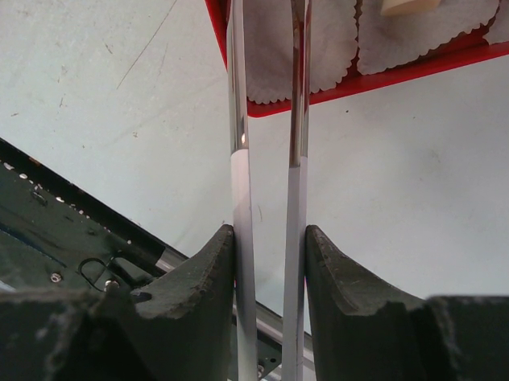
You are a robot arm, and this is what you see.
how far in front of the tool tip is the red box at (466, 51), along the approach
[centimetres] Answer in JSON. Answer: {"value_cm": 12.5}
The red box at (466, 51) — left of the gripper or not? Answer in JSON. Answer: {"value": false}
